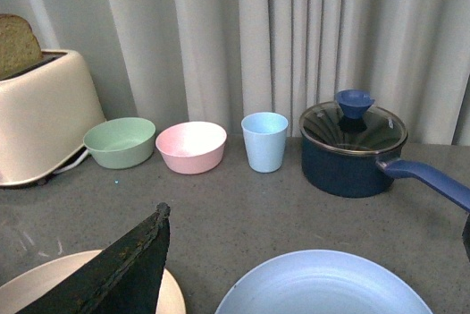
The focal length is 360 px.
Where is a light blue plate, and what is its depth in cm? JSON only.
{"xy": [324, 307], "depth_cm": 37.9}
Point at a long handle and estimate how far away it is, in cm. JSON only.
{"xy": [440, 183], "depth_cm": 42.4}
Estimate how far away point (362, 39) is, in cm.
61.3
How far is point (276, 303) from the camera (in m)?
0.377
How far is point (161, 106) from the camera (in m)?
0.717
